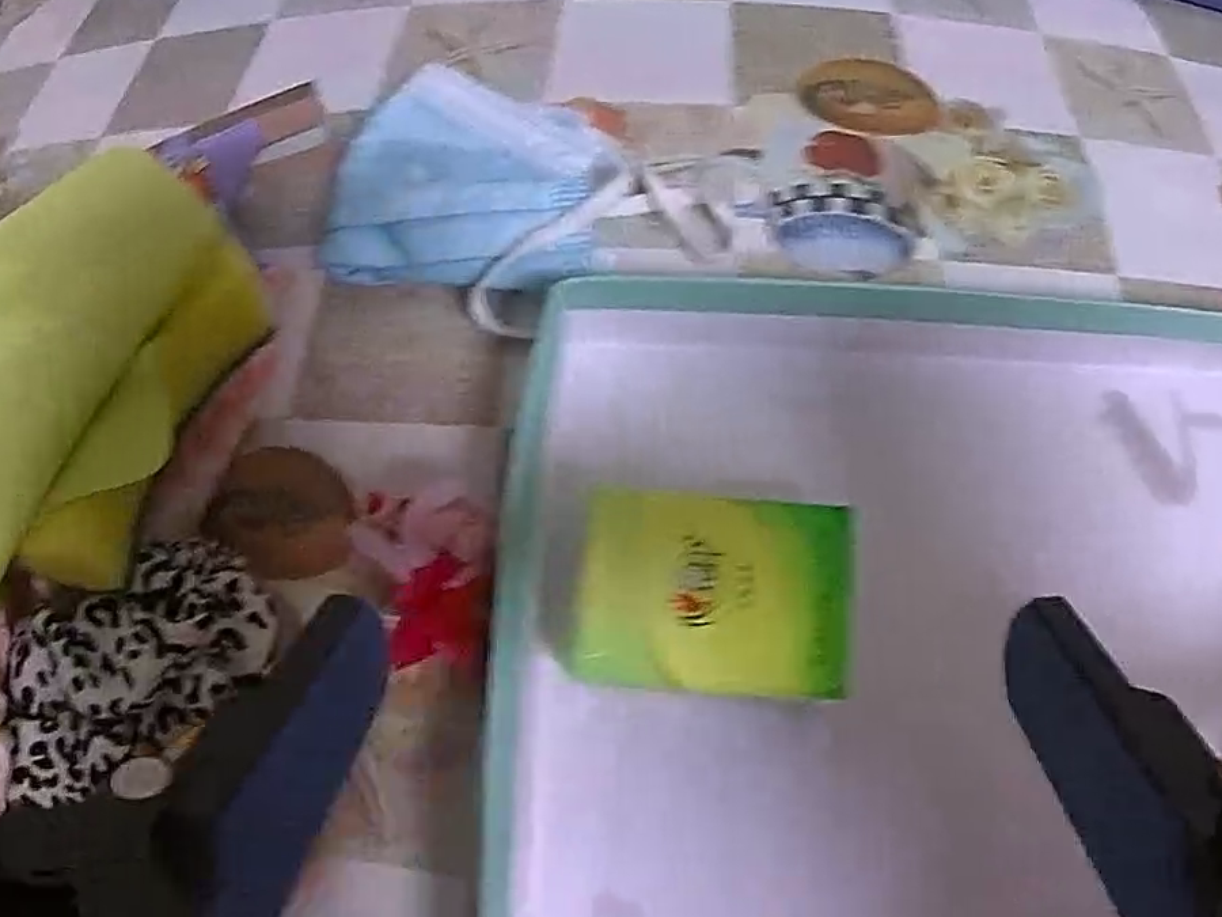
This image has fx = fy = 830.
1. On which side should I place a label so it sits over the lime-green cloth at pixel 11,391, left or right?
left
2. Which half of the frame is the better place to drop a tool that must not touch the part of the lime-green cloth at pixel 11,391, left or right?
right
